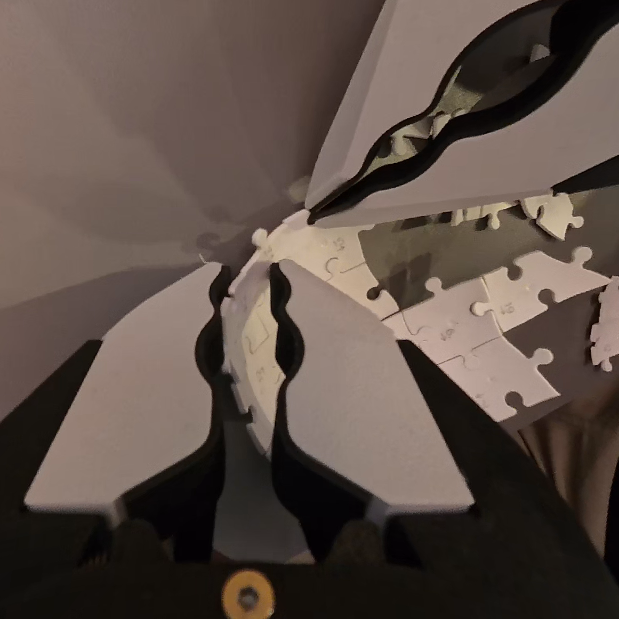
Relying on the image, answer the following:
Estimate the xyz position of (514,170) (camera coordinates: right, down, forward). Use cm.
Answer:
(4.7, -3.3, 10.9)

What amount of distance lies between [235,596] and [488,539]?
1.37 inches

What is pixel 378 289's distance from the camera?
0.579 feet

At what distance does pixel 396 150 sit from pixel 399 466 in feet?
0.399

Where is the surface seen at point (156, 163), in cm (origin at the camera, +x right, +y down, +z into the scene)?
(-4.7, -4.4, 12.3)

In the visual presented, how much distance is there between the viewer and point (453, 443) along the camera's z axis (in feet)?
0.249

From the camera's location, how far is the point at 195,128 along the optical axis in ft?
0.414

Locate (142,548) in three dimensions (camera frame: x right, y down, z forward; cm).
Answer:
(-2.3, 3.1, 5.5)

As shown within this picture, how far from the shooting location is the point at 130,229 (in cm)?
12.5

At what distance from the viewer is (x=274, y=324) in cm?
15.1

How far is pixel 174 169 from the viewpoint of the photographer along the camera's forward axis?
12.6cm

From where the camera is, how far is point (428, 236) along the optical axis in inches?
7.16

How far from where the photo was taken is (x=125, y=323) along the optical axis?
94 mm

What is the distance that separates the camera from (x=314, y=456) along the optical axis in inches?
2.76
